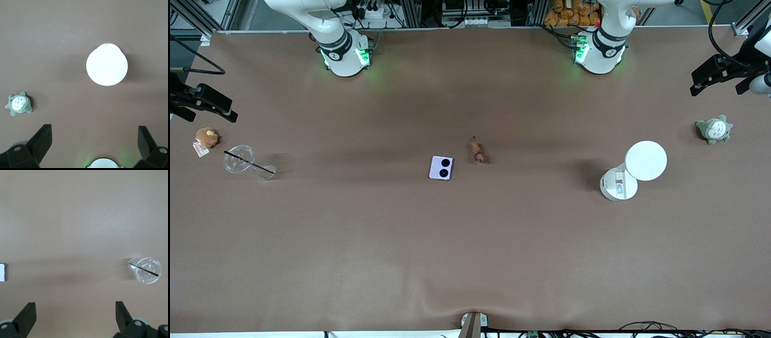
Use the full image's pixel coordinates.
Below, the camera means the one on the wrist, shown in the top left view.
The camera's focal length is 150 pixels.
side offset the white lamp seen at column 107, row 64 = 18 mm to the right
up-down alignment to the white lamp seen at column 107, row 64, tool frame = 79 mm up
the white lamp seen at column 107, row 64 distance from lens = 412 mm
